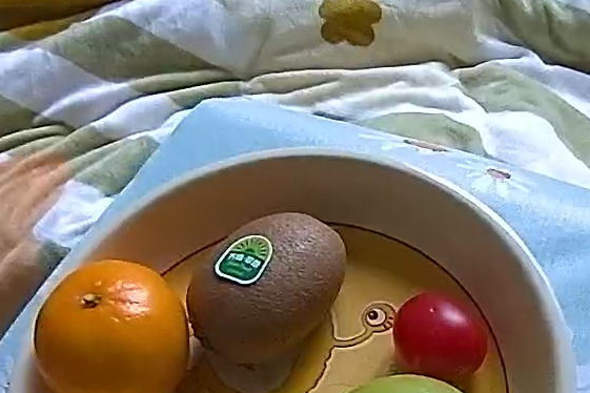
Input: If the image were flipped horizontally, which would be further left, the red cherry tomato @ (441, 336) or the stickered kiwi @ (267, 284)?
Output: The red cherry tomato
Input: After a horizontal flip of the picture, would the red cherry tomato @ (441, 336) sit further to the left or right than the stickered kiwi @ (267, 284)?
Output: Left
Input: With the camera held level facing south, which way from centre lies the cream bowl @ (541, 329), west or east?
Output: West
